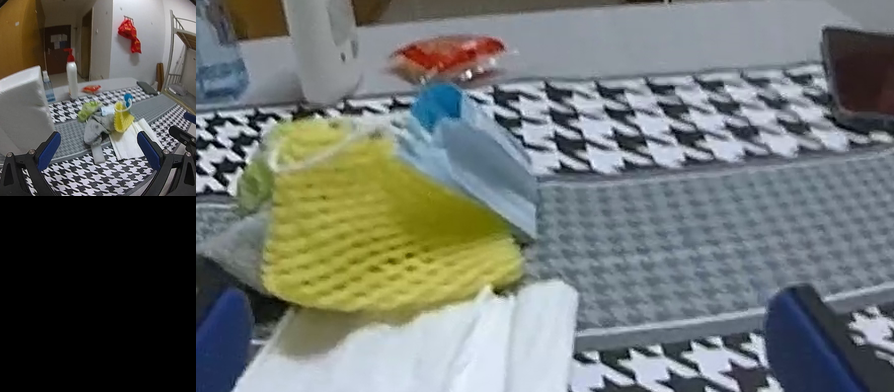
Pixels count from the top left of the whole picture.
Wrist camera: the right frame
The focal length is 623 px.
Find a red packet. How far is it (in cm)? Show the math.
Location: (450, 56)
Edge pixels: (391, 62), (503, 55)
Apparent size = √((503 - 391)² + (62 - 55)²) = 112 px
True size ≈ 8.7 cm
Distance = focal length · true size / apparent size = 623 · 8.7 / 112 = 48.4 cm
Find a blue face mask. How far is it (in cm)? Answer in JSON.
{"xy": [480, 165], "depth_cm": 26.3}
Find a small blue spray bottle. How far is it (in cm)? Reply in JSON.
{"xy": [207, 38], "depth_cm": 44.5}
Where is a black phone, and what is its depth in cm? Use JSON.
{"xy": [879, 79], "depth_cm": 38.4}
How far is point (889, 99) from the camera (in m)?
0.356
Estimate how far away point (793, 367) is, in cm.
9.2
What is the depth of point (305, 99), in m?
0.448
